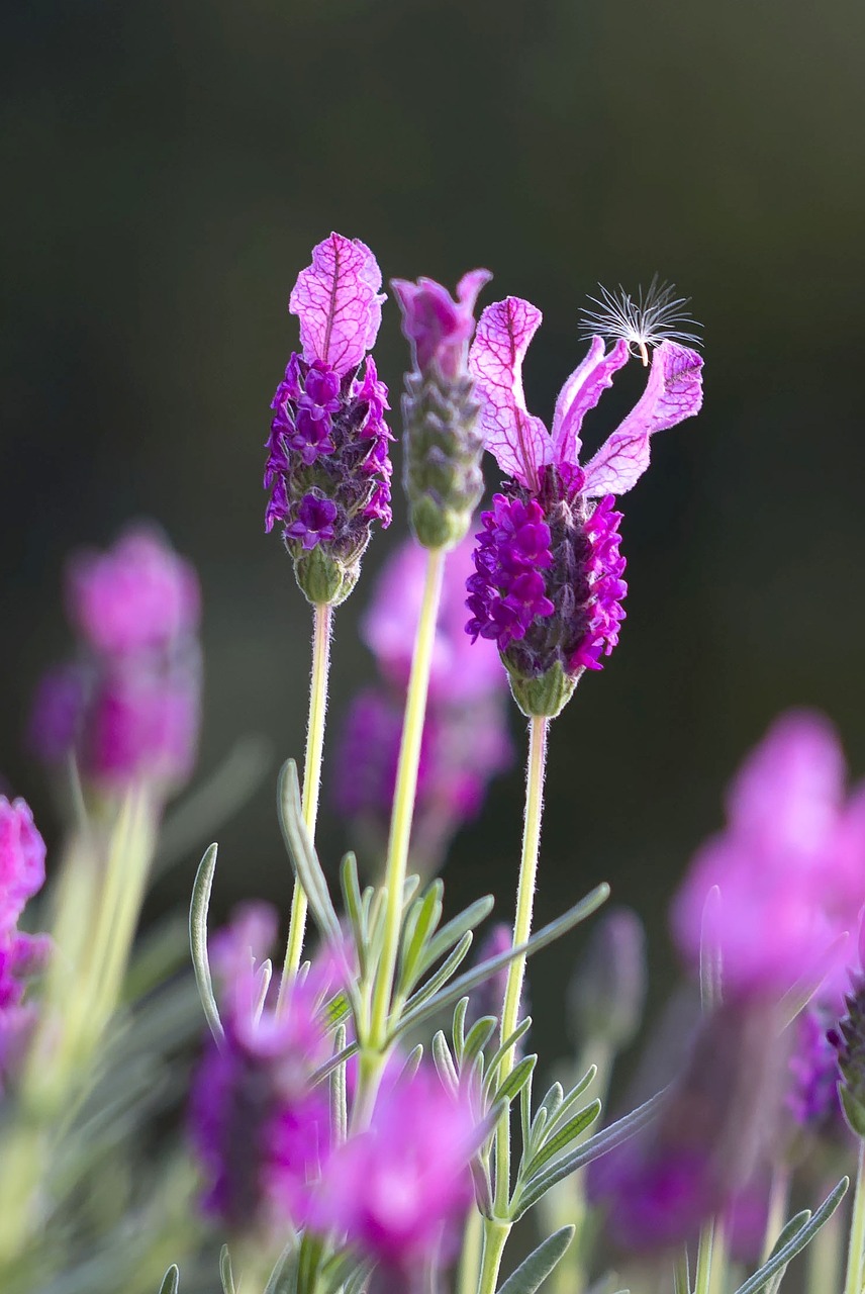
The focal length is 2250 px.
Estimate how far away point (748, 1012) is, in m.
0.199
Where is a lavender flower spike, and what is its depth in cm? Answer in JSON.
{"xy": [560, 506], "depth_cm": 28.6}
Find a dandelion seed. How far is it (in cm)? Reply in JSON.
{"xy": [642, 317], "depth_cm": 32.4}
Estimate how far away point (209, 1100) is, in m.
0.209
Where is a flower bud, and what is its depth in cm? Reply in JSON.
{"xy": [440, 409], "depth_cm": 25.1}
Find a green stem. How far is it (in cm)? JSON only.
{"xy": [405, 798], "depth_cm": 24.1}
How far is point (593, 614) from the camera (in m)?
0.286
